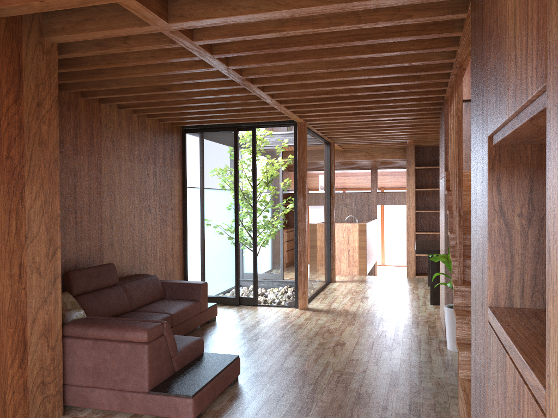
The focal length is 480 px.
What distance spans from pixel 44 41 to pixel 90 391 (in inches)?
84.3

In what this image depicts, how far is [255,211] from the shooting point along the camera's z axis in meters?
6.12

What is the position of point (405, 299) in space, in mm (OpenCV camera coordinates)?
(1598, 1181, 6528)

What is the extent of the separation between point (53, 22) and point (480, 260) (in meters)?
2.66

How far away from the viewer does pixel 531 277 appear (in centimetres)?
179

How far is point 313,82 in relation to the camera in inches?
164

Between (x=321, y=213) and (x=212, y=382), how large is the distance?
14.7ft

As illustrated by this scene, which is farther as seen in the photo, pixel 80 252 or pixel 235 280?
pixel 235 280

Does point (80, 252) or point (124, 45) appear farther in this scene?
point (80, 252)

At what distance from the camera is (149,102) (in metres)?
4.88

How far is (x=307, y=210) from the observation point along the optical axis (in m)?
5.96

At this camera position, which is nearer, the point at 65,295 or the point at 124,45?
the point at 124,45

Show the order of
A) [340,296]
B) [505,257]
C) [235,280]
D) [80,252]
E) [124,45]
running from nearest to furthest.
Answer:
[505,257], [124,45], [80,252], [235,280], [340,296]

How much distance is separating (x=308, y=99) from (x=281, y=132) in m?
3.41

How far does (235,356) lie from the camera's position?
3.55 meters

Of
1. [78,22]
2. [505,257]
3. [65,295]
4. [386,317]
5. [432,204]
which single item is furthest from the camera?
[432,204]

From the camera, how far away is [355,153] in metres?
9.06

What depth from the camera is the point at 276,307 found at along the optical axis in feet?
19.9

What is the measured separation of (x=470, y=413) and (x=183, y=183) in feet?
15.2

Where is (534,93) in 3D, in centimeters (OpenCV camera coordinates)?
(56, -27, 110)

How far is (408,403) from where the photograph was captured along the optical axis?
3142 millimetres

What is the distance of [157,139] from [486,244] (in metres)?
4.60

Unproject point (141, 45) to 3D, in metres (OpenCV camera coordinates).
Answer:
(-0.91, -1.04, 3.02)
